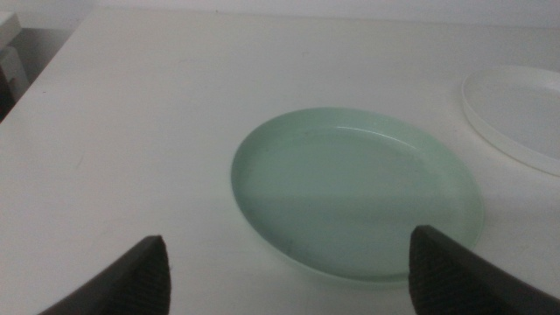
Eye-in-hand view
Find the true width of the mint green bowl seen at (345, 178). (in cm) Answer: Somewhere near 18.1 cm.
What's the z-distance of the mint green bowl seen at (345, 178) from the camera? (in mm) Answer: It's roughly 316 mm from the lens.
